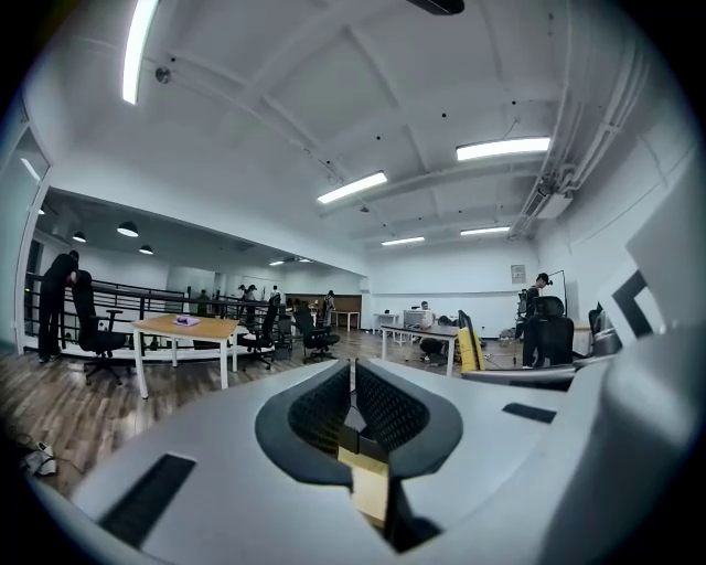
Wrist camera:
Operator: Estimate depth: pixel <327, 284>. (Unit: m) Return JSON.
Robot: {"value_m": 5.976}
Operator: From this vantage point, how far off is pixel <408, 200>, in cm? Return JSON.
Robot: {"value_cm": 352.8}
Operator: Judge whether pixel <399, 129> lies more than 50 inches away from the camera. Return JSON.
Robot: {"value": true}
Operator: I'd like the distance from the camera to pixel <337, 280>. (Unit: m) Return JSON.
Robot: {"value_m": 6.100}
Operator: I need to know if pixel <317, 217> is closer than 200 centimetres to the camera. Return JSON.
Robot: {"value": false}
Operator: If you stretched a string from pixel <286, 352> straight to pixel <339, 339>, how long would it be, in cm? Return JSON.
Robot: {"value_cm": 96.7}
